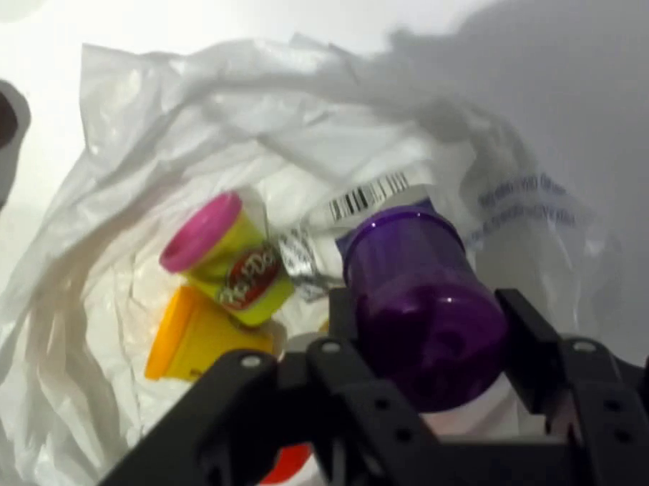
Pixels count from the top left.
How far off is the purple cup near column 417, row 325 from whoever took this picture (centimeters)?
14.7 centimeters

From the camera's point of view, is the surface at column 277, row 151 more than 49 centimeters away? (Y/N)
N

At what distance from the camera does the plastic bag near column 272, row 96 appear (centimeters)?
22.0 centimeters

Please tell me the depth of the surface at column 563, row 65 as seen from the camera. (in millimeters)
274 millimeters

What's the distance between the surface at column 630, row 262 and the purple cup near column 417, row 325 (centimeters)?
22.5 centimeters

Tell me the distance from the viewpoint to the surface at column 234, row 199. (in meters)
0.259 meters

